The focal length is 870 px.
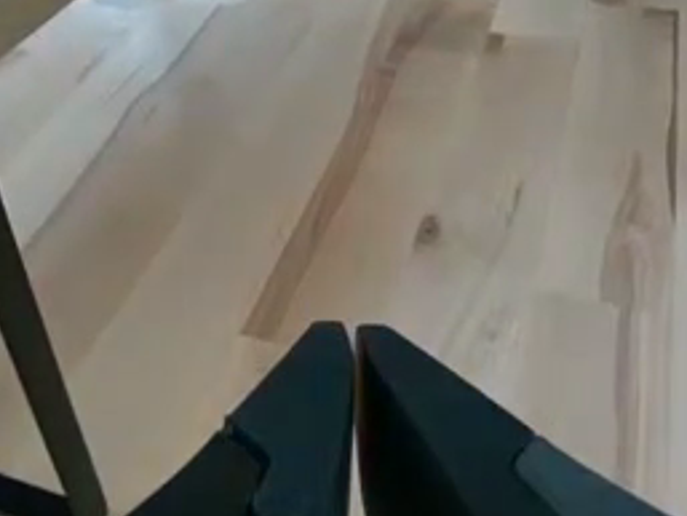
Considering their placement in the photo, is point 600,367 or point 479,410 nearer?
point 479,410

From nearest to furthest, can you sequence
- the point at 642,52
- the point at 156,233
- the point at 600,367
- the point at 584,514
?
1. the point at 584,514
2. the point at 600,367
3. the point at 156,233
4. the point at 642,52

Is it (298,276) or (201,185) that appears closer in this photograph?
(298,276)

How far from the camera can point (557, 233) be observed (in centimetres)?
31.0

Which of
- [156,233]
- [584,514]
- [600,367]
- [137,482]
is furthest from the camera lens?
[156,233]

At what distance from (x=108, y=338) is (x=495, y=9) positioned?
0.848 ft

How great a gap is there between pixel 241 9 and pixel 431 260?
203mm

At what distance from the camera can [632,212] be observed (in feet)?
1.042

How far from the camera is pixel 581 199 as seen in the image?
32.3cm

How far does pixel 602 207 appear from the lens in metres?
0.319

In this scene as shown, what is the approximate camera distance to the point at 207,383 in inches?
10.41

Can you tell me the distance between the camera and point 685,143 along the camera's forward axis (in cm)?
34.6

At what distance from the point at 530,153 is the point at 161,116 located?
0.507 ft

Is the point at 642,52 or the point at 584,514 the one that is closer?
the point at 584,514

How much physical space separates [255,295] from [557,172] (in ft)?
0.416

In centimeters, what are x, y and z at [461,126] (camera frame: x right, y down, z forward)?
(4.7, -5.4, 35.7)

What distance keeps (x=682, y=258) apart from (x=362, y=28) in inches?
7.60

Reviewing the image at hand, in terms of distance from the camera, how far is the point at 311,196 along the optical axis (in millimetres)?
328

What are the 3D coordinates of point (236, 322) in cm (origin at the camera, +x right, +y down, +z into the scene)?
(-3.5, 2.1, 28.2)

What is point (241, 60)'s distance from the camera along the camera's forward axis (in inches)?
15.71

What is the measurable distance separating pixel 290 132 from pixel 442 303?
0.111 metres

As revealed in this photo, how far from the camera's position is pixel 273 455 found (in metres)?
0.070

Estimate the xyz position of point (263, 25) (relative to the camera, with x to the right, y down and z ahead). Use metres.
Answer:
(-0.040, -0.116, 0.424)
